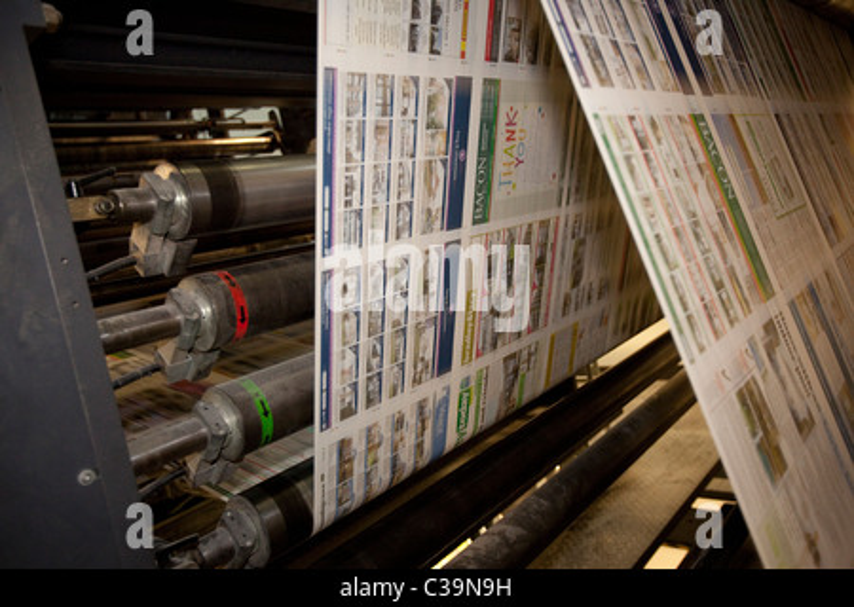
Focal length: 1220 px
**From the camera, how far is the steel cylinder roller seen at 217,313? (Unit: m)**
1.971 m

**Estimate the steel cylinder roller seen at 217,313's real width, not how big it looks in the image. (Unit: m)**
0.120 m

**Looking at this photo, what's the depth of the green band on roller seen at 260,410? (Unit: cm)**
197.2 cm

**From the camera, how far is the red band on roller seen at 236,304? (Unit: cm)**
200.4 cm

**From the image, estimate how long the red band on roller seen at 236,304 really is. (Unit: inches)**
4.4 in

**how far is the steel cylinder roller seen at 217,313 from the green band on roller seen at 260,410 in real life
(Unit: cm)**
17.1 cm

